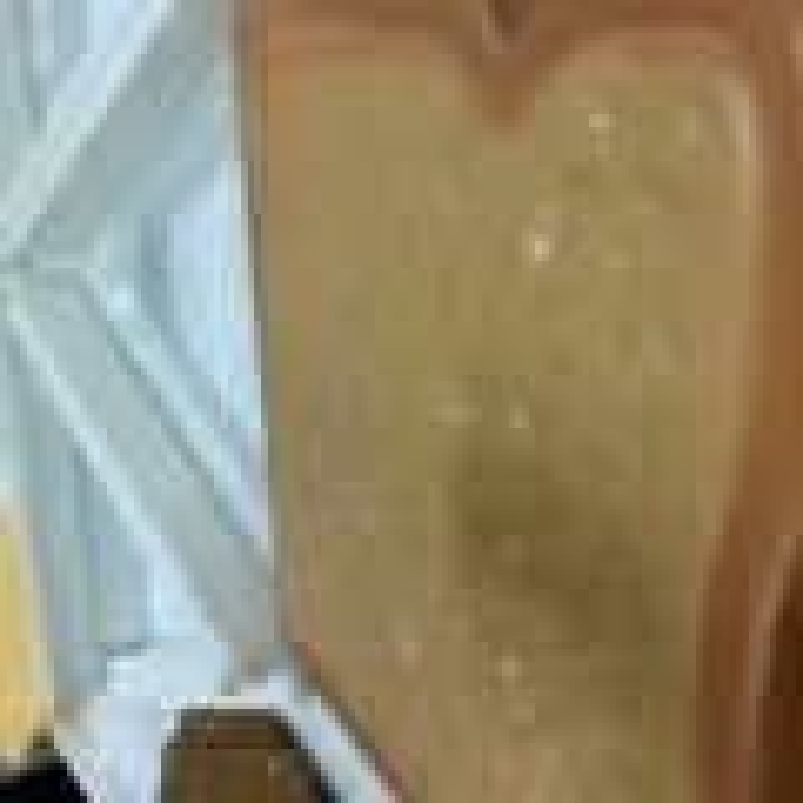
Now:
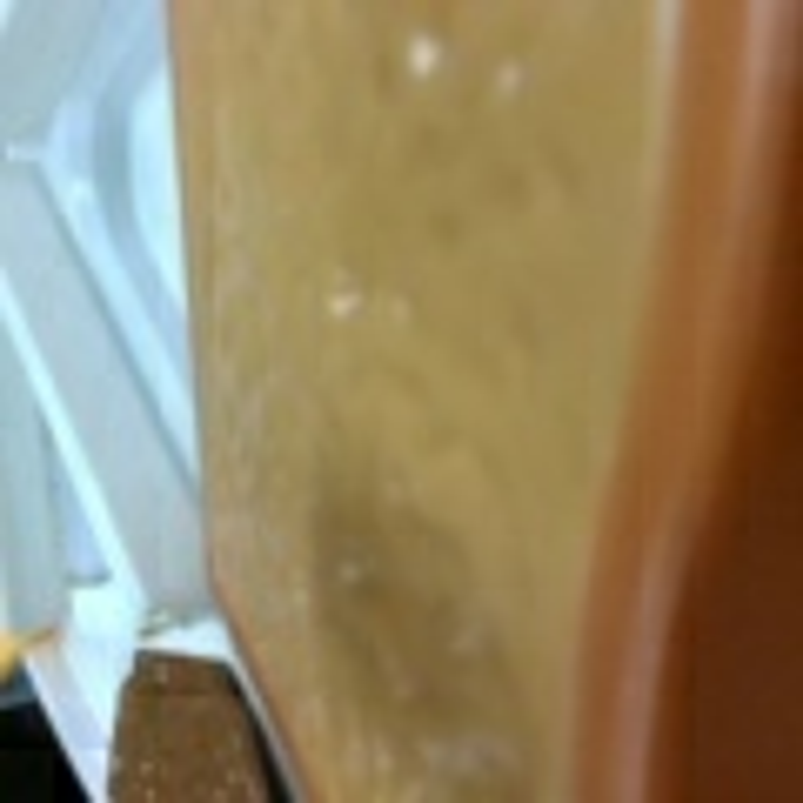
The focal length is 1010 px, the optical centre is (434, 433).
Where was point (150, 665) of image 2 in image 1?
[197, 724]
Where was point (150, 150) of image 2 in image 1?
[191, 264]
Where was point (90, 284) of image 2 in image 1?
[142, 384]
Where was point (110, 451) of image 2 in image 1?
[182, 534]
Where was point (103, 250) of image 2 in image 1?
[150, 353]
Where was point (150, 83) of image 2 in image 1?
[191, 208]
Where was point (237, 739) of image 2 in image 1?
[296, 783]
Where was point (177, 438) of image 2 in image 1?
[237, 517]
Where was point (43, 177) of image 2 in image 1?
[88, 289]
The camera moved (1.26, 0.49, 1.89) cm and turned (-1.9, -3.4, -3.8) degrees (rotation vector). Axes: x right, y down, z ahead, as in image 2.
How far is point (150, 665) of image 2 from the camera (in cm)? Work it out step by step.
Match in image 1: (197, 724)
Lens distortion: small
Without the rotation = (197, 724) rotated by (1.9, 3.4, 3.8) degrees = (244, 671)
Disparity in x = 244 − 150 = 94 px
Pixels from centre = 244 − 434 = -190 px
Depth = (focal length × move right − pixels from centre × move ahead) / disparity = (1010 × 1.26 − (-190) × 1.89) / 94 = (1272.6 − (-359.1)) / 94 = 1631.7 / 94 = 17.4 cm
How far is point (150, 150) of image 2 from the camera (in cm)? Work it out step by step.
Match in image 1: (191, 264)
Lens distortion: small
Without the rotation = (191, 264) rotated by (1.9, 3.4, 3.8) degrees = (265, 218)
Disparity in x = 265 − 150 = 115 px
Pixels from centre = 265 − 434 = -169 px
Depth = (focal length × move right − pixels from centre × move ahead) / disparity = (1010 × 1.26 − (-169) × 1.89) / 115 = (1272.6 − (-319.41)) / 115 = 1592.01 / 115 = 13.8 cm
